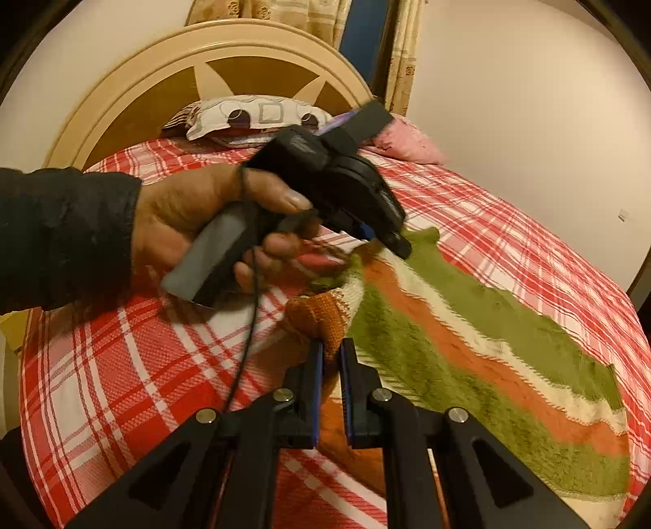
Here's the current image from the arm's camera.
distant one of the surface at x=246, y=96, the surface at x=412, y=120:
the surface at x=412, y=120
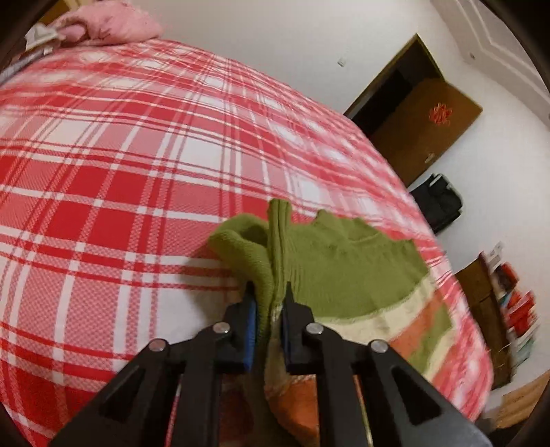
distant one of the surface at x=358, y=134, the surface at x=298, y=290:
the surface at x=358, y=134
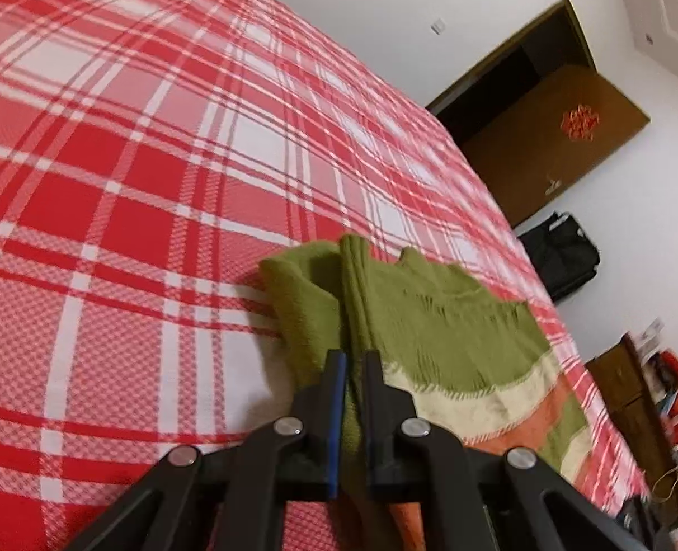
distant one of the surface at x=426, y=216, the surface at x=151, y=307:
the surface at x=426, y=216
